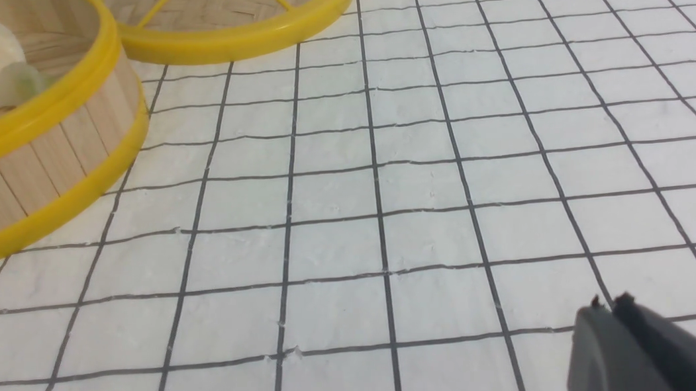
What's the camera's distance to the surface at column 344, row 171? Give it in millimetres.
339
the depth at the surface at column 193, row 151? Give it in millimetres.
368
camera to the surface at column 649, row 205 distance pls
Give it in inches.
11.5
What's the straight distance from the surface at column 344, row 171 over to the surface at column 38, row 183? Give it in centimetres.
15.7
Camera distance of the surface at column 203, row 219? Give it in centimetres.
32.3
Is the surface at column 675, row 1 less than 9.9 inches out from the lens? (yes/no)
No
